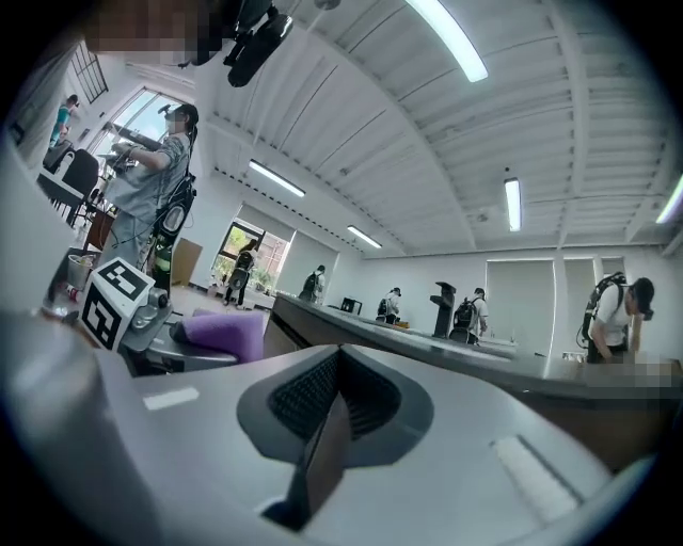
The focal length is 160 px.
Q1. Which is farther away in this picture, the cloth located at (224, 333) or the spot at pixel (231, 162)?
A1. spot at pixel (231, 162)

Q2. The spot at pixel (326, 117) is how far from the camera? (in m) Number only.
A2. 1.70

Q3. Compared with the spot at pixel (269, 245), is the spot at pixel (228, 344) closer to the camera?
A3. yes

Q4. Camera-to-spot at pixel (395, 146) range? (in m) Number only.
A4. 1.85

